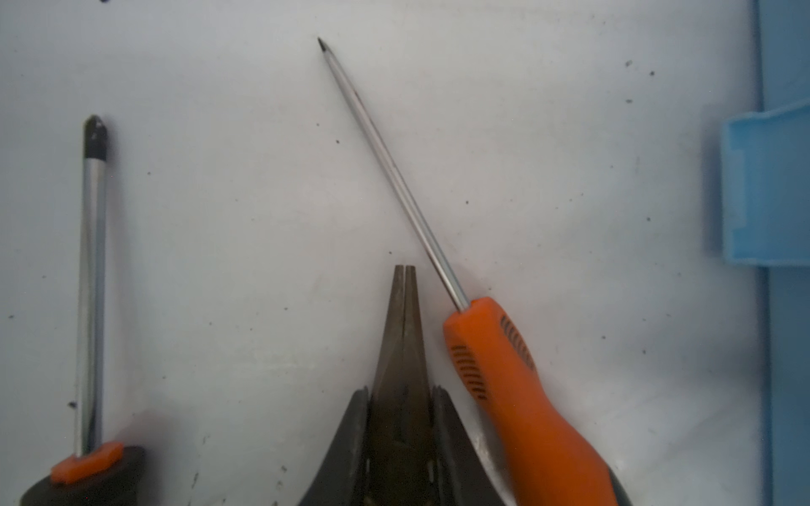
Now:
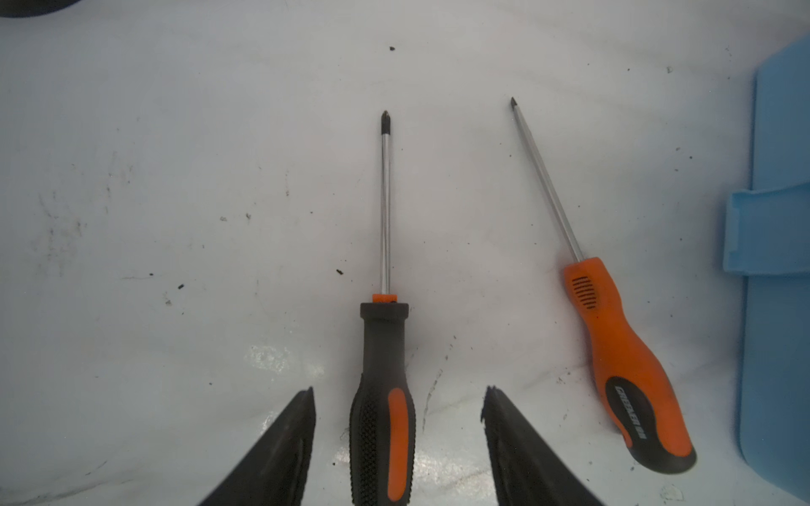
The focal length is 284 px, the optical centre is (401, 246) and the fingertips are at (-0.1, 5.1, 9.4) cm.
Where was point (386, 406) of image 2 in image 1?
out of view
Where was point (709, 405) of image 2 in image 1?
[723, 480]
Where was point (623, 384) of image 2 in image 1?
out of view
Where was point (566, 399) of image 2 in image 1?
out of view
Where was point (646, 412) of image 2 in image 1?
out of view
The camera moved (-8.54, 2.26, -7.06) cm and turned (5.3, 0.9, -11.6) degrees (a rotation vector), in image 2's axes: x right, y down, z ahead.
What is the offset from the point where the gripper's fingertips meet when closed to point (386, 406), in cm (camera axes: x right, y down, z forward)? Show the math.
Match in image 1: out of view, so can't triangulate
Depth ≈ 12.7 cm
Right of the camera ≈ -0.7 cm
Down from the camera ≈ 6.7 cm
Offset = (right, down, depth) - fingertips = (-0.7, 6.7, 12.7) - (-0.1, 5.1, 9.4) = (-0.6, 1.6, 3.3) cm
Between the fingers? no
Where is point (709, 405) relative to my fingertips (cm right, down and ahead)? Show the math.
Match in image 1: (723, 480)
Lens distortion: small
With the camera's turn undone = (723, 480) rotated by (-5.3, -0.9, 11.6) degrees = (683, 590)
Disparity in y = 590 - 405 = 185 px
Pixels from centre = 590 - 246 = 344 px
Depth = (focal length · move down - pixels from centre · move ahead) / disparity = (284 · 2.26 - 344 · (-7.06)) / 185 = (641.84 - (-2428.64)) / 185 = 3070.48 / 185 = 16.6 cm
Right of the camera ≈ 18.0 cm
Down from the camera ≈ 8.7 cm
Offset = (right, down, depth) - fingertips = (18.0, 8.7, 16.6) - (-0.1, 5.1, 9.4) = (18.1, 3.6, 7.2) cm
Between the fingers? no
